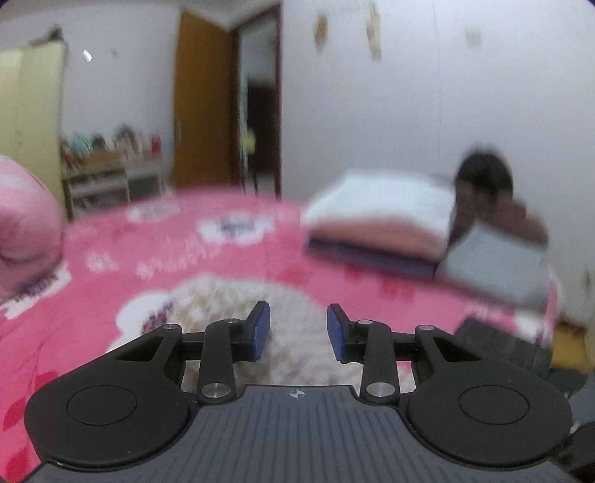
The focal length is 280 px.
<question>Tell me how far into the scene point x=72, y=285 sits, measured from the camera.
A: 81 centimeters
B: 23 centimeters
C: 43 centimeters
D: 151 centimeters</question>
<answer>C</answer>
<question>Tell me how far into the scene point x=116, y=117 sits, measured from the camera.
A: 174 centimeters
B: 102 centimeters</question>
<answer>A</answer>
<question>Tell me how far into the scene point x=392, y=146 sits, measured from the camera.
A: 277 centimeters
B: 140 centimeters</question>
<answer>B</answer>
